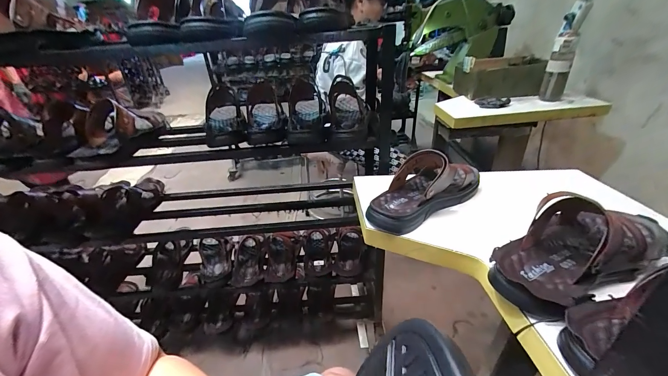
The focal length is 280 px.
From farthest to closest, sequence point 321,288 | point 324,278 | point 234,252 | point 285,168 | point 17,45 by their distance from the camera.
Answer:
point 285,168 → point 321,288 → point 234,252 → point 324,278 → point 17,45

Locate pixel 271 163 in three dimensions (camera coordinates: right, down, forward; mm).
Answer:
(-515, -200, 2325)

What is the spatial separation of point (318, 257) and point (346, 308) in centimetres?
30.0

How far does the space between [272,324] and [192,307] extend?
303 mm

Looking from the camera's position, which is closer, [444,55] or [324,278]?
[324,278]

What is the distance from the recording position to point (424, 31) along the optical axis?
4.689ft

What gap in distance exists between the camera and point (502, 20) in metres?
1.381

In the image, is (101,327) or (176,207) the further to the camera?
(176,207)

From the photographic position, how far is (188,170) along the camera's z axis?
206.6 cm

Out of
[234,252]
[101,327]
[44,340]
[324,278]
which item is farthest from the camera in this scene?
[234,252]

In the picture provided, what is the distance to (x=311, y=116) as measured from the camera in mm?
771

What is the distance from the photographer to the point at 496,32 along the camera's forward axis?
1348 millimetres

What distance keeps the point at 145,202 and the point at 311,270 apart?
1.774ft

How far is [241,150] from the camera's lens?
651 millimetres

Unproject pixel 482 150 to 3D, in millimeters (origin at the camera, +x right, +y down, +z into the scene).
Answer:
(1053, -265, 2000)

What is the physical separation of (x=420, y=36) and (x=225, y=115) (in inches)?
45.78

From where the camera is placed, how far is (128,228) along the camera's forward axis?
2.734 ft

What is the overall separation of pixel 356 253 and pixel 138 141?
0.682 m

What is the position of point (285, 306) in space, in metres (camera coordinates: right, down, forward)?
(-0.183, 0.451, 1.077)

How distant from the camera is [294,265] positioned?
0.903m

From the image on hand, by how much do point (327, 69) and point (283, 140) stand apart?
777 millimetres

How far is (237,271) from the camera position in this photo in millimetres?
893

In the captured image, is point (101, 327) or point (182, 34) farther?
point (182, 34)
